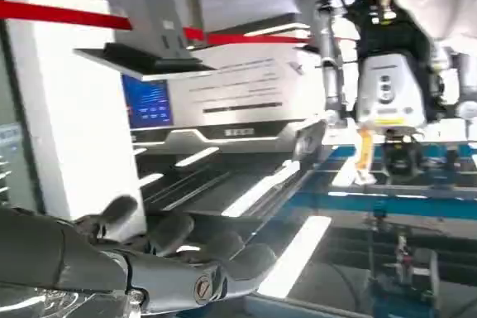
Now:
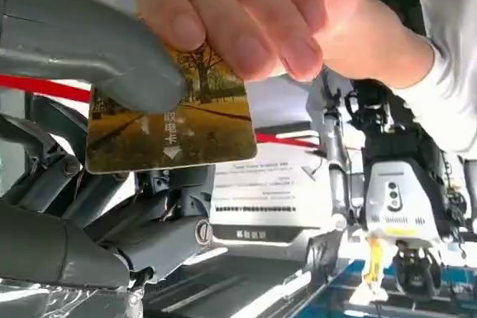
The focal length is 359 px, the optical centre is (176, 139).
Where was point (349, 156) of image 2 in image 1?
[340, 51]
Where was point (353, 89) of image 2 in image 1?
out of view
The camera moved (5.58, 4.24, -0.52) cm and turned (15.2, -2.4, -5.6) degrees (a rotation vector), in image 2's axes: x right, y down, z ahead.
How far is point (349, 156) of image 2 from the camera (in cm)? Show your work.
Same point in image 1: (340, 51)
Lens distortion: small
Without the rotation = (340, 51) rotated by (-15.2, 2.4, 5.6) degrees = (358, 164)
Parallax in x = 358 - 349 = 9 px, too small to triangulate
Estimated depth ≈ 189.8 cm
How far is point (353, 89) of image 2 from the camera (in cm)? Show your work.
Same point in image 1: out of view, so can't triangulate
Estimated depth ≈ 190.8 cm
